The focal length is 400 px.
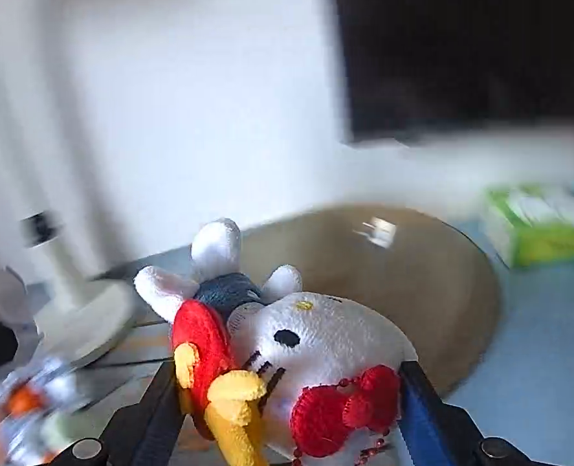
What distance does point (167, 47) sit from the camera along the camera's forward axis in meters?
0.390

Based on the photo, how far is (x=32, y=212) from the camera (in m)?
0.398

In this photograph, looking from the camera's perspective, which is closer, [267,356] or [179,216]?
[267,356]

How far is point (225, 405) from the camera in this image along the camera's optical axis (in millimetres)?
95

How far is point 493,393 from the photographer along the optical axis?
279mm

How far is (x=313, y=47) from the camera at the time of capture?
0.399m

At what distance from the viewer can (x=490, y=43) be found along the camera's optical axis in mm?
299

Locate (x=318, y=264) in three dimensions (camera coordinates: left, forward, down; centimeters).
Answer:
(-3.4, 42.0, 3.3)

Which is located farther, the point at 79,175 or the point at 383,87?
the point at 79,175

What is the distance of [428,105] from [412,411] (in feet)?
0.984

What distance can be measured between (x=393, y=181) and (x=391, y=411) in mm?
411

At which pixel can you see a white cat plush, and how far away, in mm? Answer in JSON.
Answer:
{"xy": [321, 378], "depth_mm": 98}

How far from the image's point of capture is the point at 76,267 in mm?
444

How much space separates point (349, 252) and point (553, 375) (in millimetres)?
243

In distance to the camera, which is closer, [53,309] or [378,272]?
[378,272]

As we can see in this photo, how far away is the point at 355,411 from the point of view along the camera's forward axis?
9.2 cm

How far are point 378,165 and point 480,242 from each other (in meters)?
0.160

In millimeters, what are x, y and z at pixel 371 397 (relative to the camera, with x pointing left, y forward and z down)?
(-22, 94, 42)
